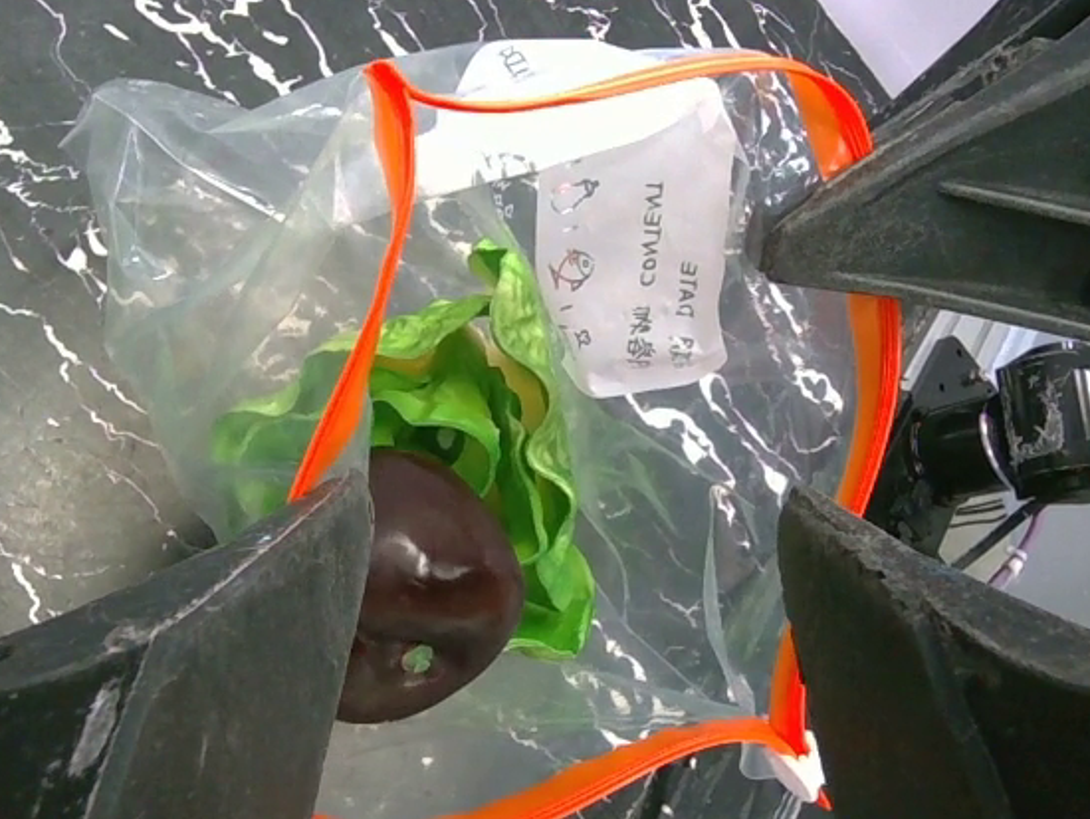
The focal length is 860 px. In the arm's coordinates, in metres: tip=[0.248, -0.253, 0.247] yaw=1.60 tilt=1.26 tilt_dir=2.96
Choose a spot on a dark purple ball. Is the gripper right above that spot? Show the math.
Dark purple ball: pixel (433, 587)
Spot straight below the gripper: (432, 546)
Error right in the picture ≈ 0.001 m
Error up in the picture ≈ -0.009 m
Picture right, in the arm's axes = (cos(yaw), sin(yaw)) = (cos(1.60), sin(1.60)) = (-0.029, 1.000)
Picture up, in the arm's axes = (-sin(yaw), cos(yaw)) = (-1.000, -0.029)
Move = error right × picture right + error up × picture up = 0.001 × (-0.029, 1.000) + (-0.009) × (-1.000, -0.029) = (0.009, 0.001) m
Target = tip + move = (0.248, -0.253) + (0.009, 0.001) = (0.257, -0.252) m
Length of the move = √(0.009² + 0.001²) = 0.009 m
Lined up (within 0.02 m)? 0.009 < 0.02, so yes
